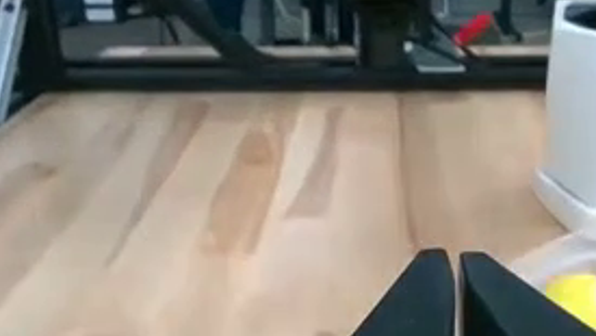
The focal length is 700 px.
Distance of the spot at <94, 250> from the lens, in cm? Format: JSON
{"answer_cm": 47.6}
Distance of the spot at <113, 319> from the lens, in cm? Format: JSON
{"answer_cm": 40.4}
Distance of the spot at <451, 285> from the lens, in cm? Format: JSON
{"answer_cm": 9.0}
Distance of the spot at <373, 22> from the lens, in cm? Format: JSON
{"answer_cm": 73.2}
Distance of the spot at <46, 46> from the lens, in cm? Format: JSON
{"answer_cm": 76.4}
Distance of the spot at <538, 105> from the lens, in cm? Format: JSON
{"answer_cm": 68.2}
